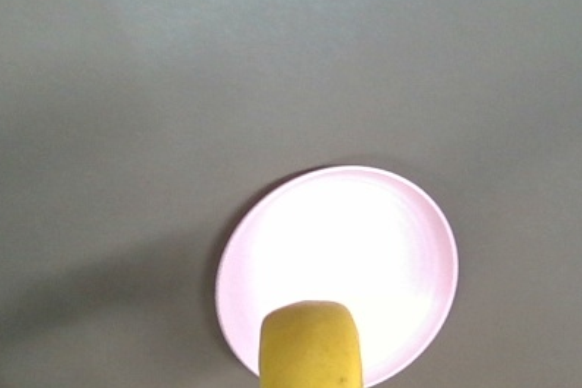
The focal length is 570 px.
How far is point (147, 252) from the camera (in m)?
0.416
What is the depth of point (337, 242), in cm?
44.8
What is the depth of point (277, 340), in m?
0.169
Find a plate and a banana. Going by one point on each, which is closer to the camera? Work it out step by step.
Plate: pixel (349, 234), depth ≈ 44.9 cm
Banana: pixel (310, 349), depth ≈ 16.4 cm
Compare the depths: 16.4 < 44.9
Answer: banana
